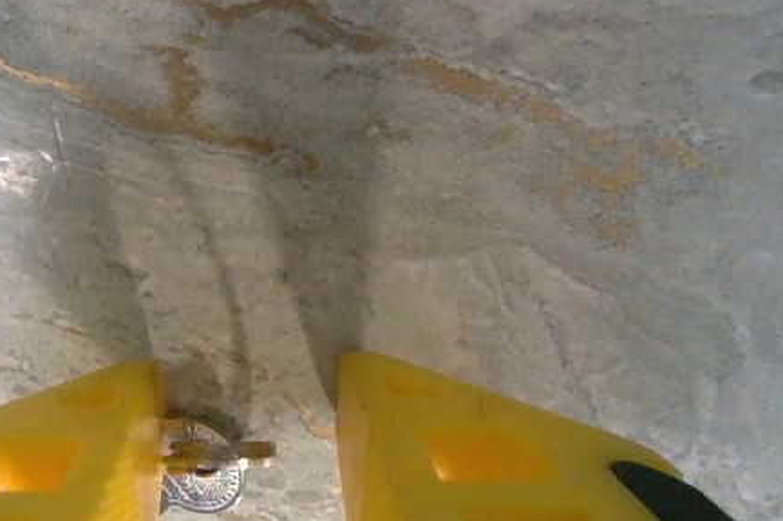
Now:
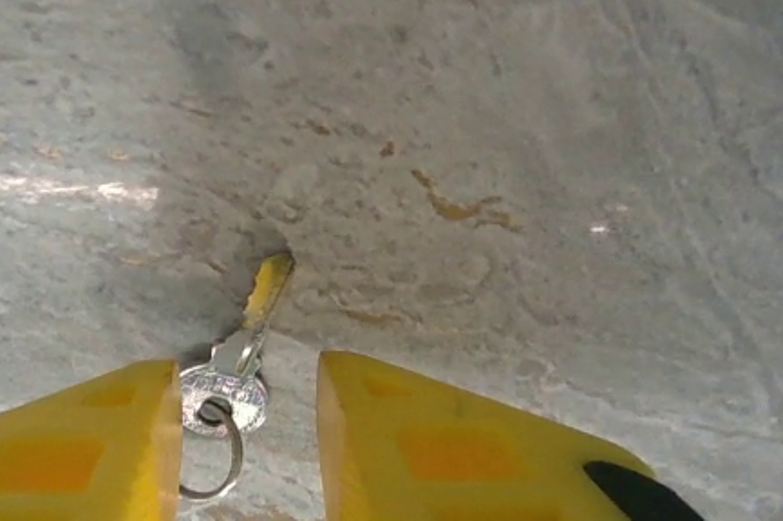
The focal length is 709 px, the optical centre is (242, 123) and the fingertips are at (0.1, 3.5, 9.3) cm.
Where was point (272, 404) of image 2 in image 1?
out of view
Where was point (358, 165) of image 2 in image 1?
[233, 388]
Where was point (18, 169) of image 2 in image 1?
out of view
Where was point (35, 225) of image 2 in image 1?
out of view
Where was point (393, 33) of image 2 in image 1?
[275, 275]
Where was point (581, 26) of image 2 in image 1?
[453, 282]
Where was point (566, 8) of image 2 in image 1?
[441, 266]
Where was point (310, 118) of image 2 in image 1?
[187, 343]
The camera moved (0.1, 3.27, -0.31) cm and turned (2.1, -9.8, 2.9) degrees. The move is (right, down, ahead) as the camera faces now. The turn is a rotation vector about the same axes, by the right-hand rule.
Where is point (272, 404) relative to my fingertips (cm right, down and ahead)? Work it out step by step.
Match in image 1: out of view, so can't triangulate
Estimated depth ~ 11.0 cm
Right of the camera = (x - centre x) * depth / focal length = (272 - 242) * 11.0 / 709 = 0.5 cm
Down from the camera = (y - centre y) * depth / focal length = (404 - 123) * 11.0 / 709 = 4.4 cm
From the fingertips = (right, down, depth) - fingertips = (0.5, 4.4, 11.0) - (0.1, 3.5, 9.3) = (0.4, 0.9, 1.7) cm
Between the fingers? maybe
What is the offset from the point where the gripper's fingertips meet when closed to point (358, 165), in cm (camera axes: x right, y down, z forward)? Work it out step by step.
Match in image 1: (233, 388)
Lens distortion: small
With the camera's turn undone = (233, 388) rotated by (-2.1, 9.8, -2.9) degrees = (371, 419)
Disparity in y = 419 - 165 = 254 px
Pixels from centre = 419 - 123 = 296 px
Depth = (focal length * move down - pixels from centre * move ahead) / disparity = (709 * 3.27 - 296 * (-0.31)) / 254 = (2318.43 - (-91.76)) / 254 = 2410.19 / 254 = 9.5 cm
Right of the camera = (x - centre x) * depth / focal length = (358 - 242) * 9.5 / 709 = 1.6 cm
Down from the camera = (y - centre y) * depth / focal length = (165 - 123) * 9.5 / 709 = 0.6 cm
From the fingertips = (right, down, depth) - fingertips = (1.6, 0.6, 9.5) - (0.1, 3.5, 9.3) = (1.5, -2.9, 0.2) cm
Between the fingers? no
